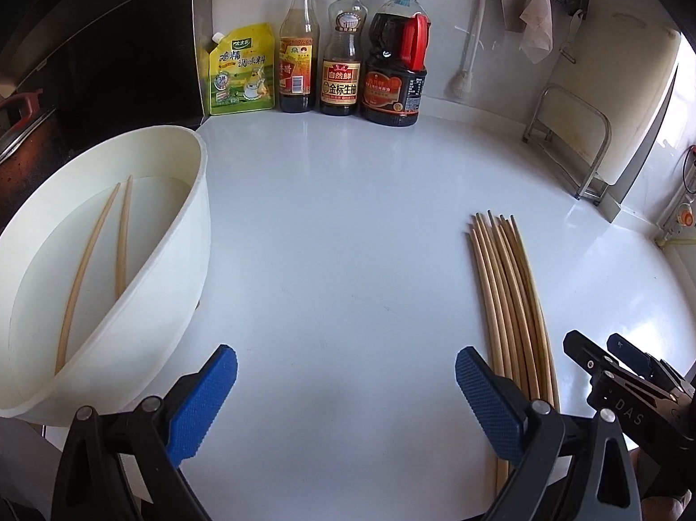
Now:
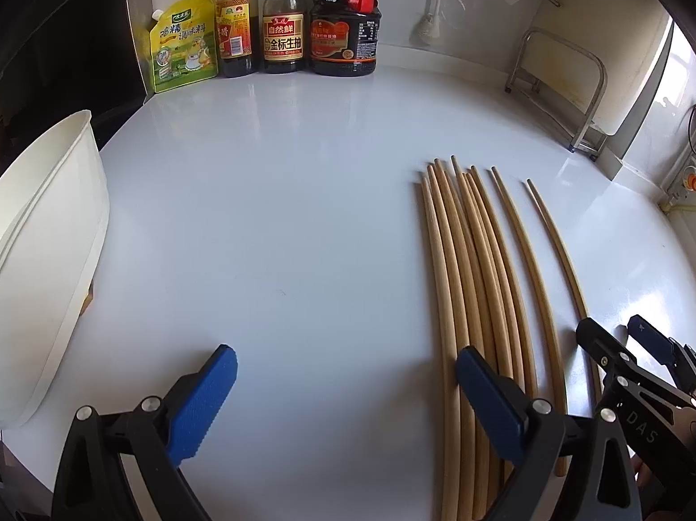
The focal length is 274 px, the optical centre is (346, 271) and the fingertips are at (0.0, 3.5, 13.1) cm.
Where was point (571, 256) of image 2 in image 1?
[576, 294]
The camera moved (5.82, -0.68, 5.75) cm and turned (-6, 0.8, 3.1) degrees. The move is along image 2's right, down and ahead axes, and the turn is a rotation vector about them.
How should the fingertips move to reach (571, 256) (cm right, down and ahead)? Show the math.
Match in image 1: (576, 294)
Lens distortion: too large to triangulate
Depth by eye: about 16.4 cm
Right of the camera: about 18.0 cm
Down from the camera: about -1.2 cm
From the fingertips = (right, down, depth) - fingertips = (18.0, -1.2, 16.4) - (0.0, 3.5, 13.1) = (18.0, -4.7, 3.3) cm
Between the fingers? no
